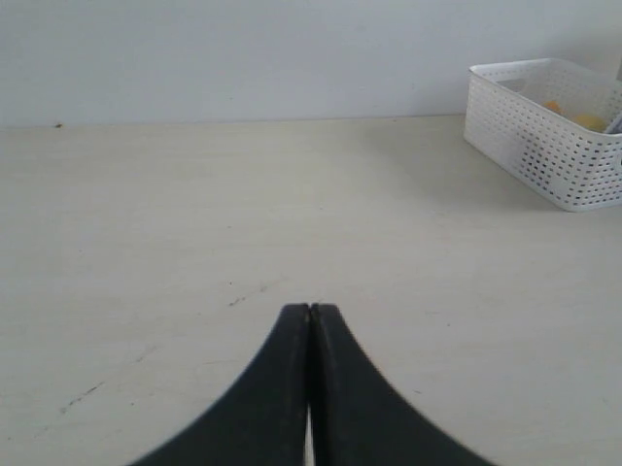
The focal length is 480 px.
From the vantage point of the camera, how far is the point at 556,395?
12.26 inches

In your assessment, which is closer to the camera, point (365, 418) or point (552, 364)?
point (365, 418)

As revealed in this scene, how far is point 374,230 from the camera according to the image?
1.516ft

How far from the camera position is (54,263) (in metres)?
0.416

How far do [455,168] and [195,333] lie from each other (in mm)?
365

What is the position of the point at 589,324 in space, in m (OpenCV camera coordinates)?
(0.210, 0.085, 0.363)

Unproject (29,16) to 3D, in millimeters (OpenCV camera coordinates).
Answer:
(-329, -230, 568)

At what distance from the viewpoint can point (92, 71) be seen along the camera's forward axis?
0.613 meters

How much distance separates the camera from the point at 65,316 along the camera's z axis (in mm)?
364

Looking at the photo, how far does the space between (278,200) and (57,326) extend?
0.768ft

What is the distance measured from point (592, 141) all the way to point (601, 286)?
0.448 feet

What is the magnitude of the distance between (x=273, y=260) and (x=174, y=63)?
13.29 inches

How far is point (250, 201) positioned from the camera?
1.650 ft

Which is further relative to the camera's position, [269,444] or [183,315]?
[183,315]

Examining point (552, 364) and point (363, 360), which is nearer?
point (363, 360)

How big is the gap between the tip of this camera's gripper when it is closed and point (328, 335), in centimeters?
2.3

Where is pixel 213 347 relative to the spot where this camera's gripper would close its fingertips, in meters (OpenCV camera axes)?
(-0.070, 0.064, 0.221)

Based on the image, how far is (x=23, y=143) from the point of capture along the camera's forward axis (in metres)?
0.612

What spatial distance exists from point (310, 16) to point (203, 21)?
0.133 m

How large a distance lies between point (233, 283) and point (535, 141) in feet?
1.148

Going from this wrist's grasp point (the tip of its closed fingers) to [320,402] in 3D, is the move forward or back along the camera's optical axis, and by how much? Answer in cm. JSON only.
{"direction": "back", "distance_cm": 2.9}

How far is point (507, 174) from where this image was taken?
560mm

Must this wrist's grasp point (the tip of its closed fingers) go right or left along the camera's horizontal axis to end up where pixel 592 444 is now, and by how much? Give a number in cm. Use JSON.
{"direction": "right", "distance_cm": 16.5}

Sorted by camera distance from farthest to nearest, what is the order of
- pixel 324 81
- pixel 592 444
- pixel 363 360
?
pixel 324 81 → pixel 592 444 → pixel 363 360

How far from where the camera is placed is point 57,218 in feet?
1.549

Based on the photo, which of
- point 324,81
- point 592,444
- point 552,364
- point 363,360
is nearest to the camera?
point 363,360

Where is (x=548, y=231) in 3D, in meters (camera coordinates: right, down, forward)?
(0.230, 0.019, 0.464)
